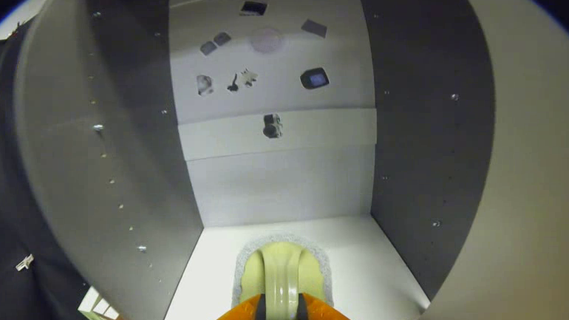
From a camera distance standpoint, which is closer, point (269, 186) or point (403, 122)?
point (403, 122)

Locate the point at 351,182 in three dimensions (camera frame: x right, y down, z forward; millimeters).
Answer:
(121, 45, 425)

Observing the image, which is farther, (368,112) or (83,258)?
(368,112)

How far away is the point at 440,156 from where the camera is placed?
220 millimetres

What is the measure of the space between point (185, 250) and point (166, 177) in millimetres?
140

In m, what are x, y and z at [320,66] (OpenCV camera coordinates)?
(0.056, -0.173, 0.361)

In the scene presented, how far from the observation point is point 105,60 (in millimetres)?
183

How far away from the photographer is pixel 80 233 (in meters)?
0.139

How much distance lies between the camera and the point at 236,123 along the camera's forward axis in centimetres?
38.7

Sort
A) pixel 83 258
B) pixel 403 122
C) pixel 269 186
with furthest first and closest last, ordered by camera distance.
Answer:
1. pixel 269 186
2. pixel 403 122
3. pixel 83 258

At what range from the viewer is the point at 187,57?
0.346 m

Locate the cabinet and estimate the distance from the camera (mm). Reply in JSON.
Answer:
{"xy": [277, 166], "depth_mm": 413}

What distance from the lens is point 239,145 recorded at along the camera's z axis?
0.399m

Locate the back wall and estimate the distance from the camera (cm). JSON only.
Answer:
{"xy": [277, 70], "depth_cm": 36.2}

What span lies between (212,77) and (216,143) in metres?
0.127

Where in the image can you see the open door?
(543,218)

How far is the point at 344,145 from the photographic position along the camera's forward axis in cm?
40.4

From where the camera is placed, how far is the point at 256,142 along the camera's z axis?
0.398m

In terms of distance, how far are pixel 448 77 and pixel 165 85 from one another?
375 millimetres

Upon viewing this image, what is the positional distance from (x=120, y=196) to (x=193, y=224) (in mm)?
207
